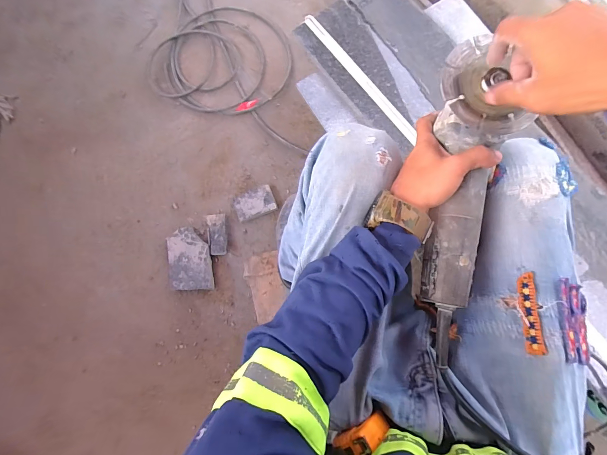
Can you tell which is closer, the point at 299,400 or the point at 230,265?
the point at 299,400

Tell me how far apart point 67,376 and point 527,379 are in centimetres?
106.2

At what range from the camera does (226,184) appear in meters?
0.889

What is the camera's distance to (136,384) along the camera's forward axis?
79.6 cm

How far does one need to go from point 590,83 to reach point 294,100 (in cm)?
81.3

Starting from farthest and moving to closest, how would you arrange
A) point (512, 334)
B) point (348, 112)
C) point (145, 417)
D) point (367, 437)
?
point (145, 417) > point (348, 112) > point (512, 334) > point (367, 437)

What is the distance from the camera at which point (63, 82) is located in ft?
3.113

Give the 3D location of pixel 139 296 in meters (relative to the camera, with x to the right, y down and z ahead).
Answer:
(-0.458, 0.192, 0.838)

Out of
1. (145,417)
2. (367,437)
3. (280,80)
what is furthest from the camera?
(280,80)

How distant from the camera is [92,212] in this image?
862 millimetres

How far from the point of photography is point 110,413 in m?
0.775

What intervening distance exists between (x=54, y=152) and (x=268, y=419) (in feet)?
3.505

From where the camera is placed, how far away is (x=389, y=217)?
30.8 centimetres

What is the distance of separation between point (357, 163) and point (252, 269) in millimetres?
557

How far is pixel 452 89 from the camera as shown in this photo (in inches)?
12.28

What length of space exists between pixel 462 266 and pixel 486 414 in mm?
153

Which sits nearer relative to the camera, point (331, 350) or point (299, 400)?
point (299, 400)

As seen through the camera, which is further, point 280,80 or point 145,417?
point 280,80

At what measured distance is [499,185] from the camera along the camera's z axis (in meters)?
0.347

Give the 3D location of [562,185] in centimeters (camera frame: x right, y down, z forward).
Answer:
(28.5, -4.6, 33.2)

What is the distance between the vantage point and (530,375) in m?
0.319

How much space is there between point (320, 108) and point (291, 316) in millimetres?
548

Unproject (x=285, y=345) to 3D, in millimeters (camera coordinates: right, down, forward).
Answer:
(-16, 106, 270)
